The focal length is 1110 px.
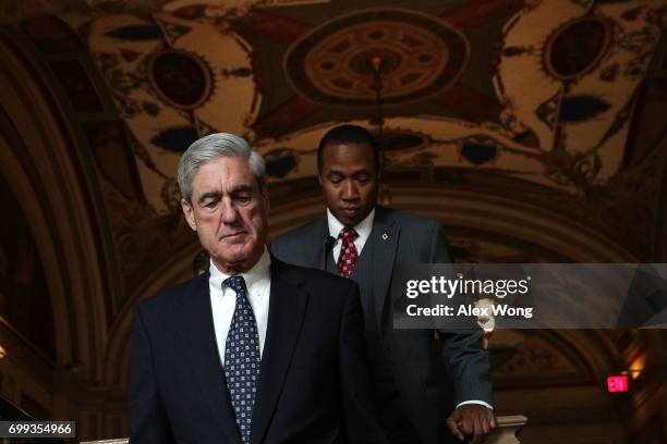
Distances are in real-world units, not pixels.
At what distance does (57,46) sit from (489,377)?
835 cm

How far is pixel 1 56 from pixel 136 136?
240 centimetres

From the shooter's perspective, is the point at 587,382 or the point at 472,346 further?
the point at 587,382

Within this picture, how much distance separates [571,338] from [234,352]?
17.5m

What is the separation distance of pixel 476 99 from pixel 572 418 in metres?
9.06

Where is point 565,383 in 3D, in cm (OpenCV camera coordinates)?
(413, 289, 1988)

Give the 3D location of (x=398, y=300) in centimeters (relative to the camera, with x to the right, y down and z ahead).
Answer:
(21, 25, 353)

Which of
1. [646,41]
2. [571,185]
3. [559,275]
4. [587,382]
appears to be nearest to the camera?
[559,275]

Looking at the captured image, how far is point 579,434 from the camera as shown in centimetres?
1947

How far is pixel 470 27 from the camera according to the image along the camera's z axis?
36.4 feet

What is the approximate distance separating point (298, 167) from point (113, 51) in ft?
11.4

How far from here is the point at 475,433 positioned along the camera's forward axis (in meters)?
3.29

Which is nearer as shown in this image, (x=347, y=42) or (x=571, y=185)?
(x=347, y=42)

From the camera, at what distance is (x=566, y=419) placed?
777 inches

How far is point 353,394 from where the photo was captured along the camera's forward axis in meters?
2.74

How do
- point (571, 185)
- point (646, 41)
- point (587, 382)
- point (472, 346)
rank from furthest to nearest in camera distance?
point (587, 382), point (571, 185), point (646, 41), point (472, 346)

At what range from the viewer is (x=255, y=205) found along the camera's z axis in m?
2.78

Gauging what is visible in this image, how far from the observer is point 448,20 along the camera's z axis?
10.9 meters

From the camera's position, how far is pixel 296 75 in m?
12.0

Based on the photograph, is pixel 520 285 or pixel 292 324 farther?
pixel 520 285

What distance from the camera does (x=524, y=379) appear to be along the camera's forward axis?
20.2 metres

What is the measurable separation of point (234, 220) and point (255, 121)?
33.1 ft

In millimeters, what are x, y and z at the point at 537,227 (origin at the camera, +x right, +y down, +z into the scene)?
(2753, 81, 15008)
